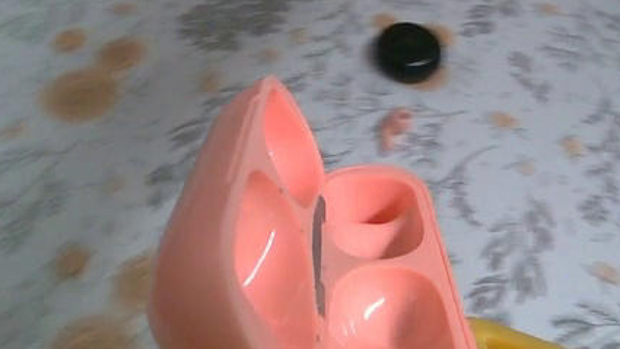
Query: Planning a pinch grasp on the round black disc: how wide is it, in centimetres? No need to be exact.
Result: 5 cm
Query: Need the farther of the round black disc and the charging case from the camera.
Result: The round black disc
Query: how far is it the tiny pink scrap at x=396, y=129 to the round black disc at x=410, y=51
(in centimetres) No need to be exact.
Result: 6 cm
